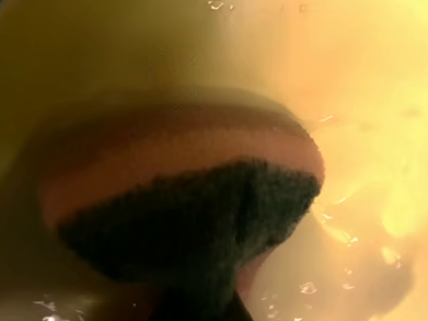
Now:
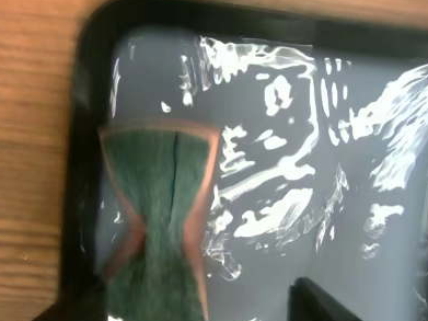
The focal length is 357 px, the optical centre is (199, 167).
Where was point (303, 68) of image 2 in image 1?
out of view
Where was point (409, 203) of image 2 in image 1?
out of view
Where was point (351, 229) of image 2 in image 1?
out of view
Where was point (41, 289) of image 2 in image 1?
out of view
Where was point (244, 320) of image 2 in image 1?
out of view
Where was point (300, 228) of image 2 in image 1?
out of view
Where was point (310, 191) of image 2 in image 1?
out of view
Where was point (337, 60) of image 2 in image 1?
out of view
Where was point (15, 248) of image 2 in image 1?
out of view
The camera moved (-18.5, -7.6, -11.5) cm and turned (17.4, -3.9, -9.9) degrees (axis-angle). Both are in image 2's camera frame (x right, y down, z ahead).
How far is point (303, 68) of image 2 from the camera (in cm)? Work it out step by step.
Same point in image 1: out of view, so can't triangulate
Estimated depth ≈ 17.6 cm
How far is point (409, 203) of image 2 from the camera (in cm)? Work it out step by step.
Same point in image 1: out of view, so can't triangulate
Estimated depth ≈ 18.4 cm
